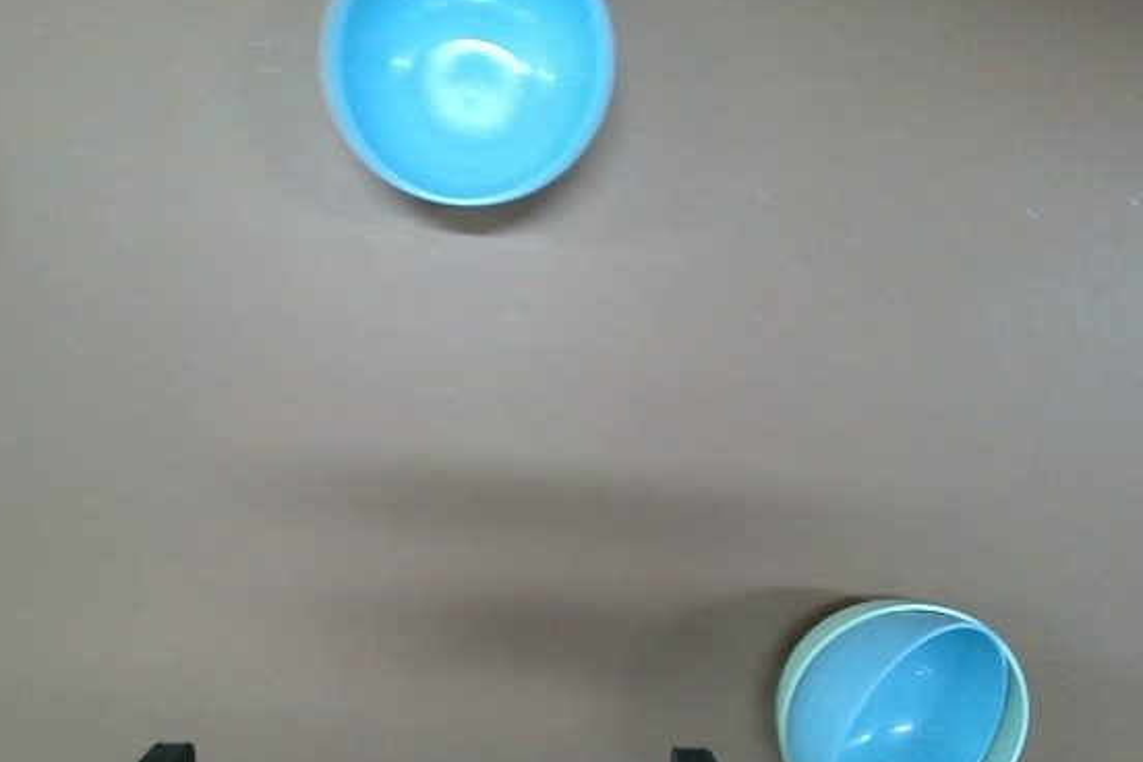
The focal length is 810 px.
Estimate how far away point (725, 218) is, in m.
0.44
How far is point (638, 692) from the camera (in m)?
0.48
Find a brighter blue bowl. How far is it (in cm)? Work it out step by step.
Pixel: (464, 65)
Opposite edges: (324, 80), (611, 80)
Apparent span = 611 - 324 = 287 px
Actual span ≈ 13.9 cm
Depth = focal length × actual span / apparent span = 810 × 13.9 / 287 = 39.2 cm
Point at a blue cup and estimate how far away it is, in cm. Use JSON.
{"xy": [901, 711], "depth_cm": 46.0}
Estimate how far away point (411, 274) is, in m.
0.45
